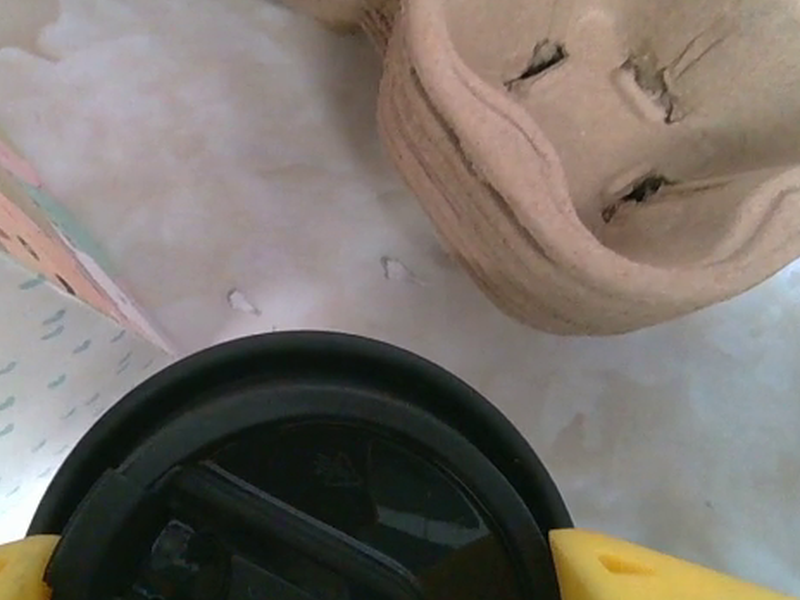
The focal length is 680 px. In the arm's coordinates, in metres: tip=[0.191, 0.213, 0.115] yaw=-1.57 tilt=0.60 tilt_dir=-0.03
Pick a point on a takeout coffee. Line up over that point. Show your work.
Takeout coffee: at (300, 497)
Where the gripper would land: (304, 570)
Gap right in the image ≈ -0.001 m
Gap up in the image ≈ 0.011 m
Image right, in the arm's axes = (cos(yaw), sin(yaw)) = (cos(-1.57), sin(-1.57)) = (0.001, -1.000)
Image up, in the arm's axes = (-sin(yaw), cos(yaw)) = (1.000, 0.001)
Move = gap right × image right + gap up × image up = -0.001 × (0.001, -1.000) + 0.011 × (1.000, 0.001) = (0.011, 0.001) m
New position = tip + move = (0.191, 0.213) + (0.011, 0.001) = (0.202, 0.214) m
Length of the move = √(0.011² + 0.001²) = 0.011 m
Lined up already (within 0.02 m)? 0.011 < 0.02, so yes
